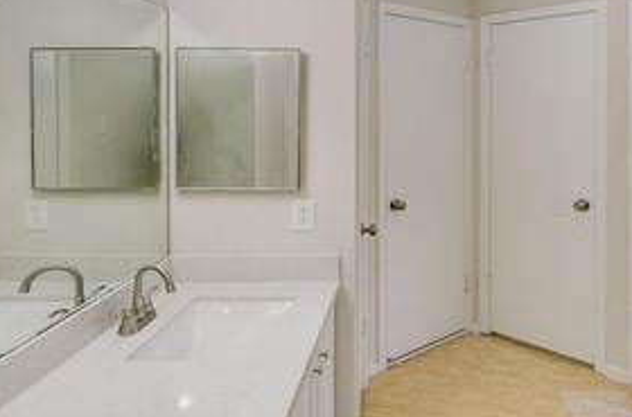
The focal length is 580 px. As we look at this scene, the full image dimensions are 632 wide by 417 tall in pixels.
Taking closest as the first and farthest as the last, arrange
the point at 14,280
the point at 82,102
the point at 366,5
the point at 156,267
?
the point at 14,280
the point at 82,102
the point at 156,267
the point at 366,5

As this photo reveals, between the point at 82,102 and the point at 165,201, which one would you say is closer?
the point at 82,102

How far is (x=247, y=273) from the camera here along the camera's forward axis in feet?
7.25

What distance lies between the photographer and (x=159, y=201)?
2166 mm

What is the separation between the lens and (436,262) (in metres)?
3.45

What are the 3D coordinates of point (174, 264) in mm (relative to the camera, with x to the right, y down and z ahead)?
(-500, 189, 2228)

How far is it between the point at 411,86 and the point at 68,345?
2.22 meters

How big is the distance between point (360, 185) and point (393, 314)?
119 cm

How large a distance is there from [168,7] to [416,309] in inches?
84.5

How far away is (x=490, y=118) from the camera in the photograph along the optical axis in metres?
3.44

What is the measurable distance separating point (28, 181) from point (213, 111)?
80 centimetres

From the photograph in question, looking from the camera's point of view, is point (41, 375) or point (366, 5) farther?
point (366, 5)

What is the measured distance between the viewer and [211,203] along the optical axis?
87.3 inches

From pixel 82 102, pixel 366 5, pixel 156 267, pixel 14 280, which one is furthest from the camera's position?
pixel 366 5

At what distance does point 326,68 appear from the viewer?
212 cm

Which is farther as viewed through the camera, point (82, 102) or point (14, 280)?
point (82, 102)

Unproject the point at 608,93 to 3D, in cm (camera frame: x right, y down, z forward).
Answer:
(158, -62, 293)

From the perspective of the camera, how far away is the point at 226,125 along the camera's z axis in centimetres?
216

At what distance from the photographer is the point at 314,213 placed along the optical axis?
218 centimetres

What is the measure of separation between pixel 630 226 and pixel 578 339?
2.37ft

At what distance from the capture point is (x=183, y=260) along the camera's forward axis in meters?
2.23

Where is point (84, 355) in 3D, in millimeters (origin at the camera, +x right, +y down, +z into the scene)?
(-586, 366, 1632)

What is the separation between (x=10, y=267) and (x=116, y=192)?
0.53 metres
